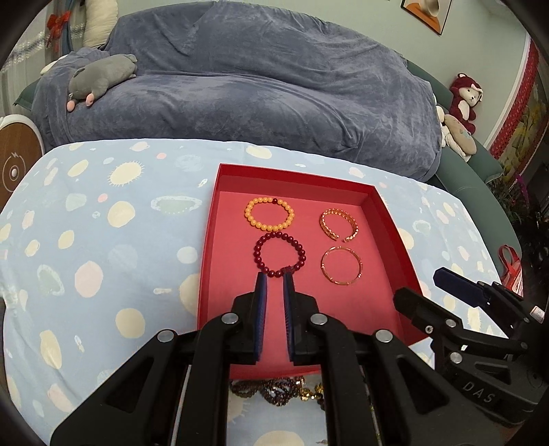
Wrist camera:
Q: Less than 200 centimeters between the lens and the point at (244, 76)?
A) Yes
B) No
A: A)
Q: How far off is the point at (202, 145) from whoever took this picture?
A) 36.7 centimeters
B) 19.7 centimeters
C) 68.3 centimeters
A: A)
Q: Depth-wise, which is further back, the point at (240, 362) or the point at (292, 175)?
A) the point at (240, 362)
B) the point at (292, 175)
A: B)
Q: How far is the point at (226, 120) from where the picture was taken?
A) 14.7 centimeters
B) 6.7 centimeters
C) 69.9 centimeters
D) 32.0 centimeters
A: C)
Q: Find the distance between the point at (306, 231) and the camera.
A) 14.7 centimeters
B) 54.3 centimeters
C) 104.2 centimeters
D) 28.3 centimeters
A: D)
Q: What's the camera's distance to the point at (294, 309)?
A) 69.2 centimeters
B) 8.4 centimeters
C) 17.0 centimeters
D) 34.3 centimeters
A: B)
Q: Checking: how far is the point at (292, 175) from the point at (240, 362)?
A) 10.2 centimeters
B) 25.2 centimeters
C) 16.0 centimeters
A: B)
